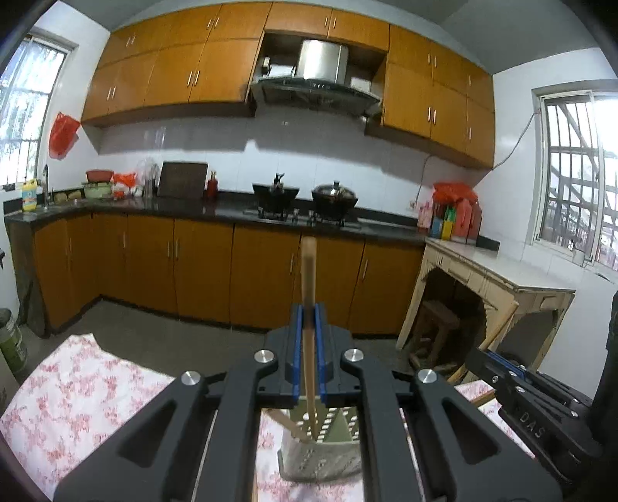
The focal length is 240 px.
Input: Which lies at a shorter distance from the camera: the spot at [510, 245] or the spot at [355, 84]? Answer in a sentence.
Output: It's the spot at [510, 245].
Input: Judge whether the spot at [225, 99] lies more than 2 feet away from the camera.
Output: yes
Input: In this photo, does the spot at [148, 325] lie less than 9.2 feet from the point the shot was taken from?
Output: yes
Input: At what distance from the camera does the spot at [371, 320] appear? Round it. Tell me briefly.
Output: 5 feet or so.
